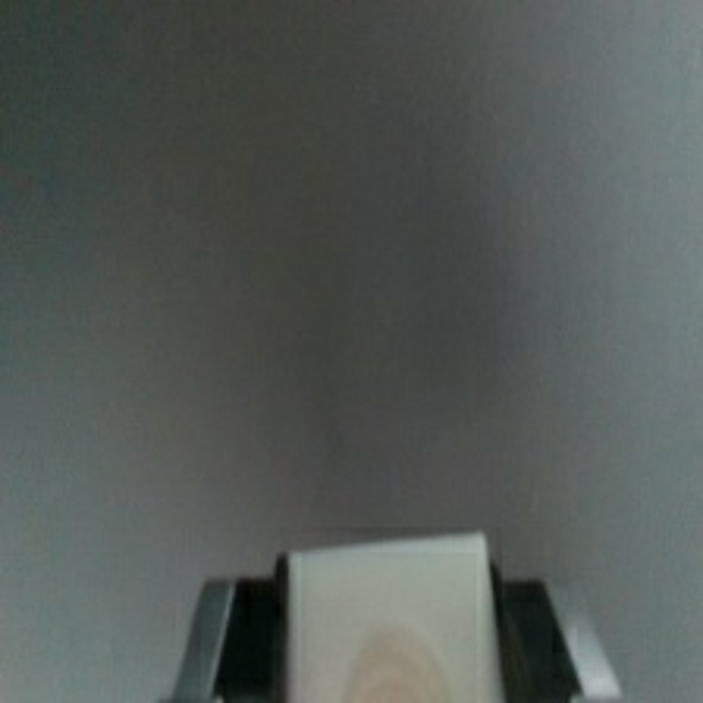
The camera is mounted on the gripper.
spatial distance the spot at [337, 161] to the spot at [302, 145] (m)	0.009
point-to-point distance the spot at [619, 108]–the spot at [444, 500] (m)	0.068
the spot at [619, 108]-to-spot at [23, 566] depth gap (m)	0.027
